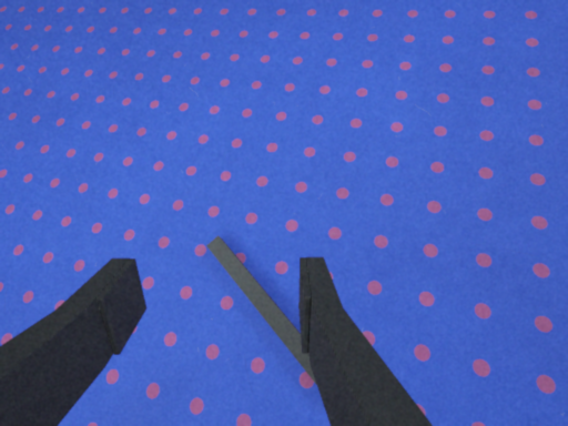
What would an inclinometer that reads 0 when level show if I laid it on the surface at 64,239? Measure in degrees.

0

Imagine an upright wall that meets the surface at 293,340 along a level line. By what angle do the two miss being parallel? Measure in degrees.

89

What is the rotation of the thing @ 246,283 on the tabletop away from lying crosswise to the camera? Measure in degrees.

49

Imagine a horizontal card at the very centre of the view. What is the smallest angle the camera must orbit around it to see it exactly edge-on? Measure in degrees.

67

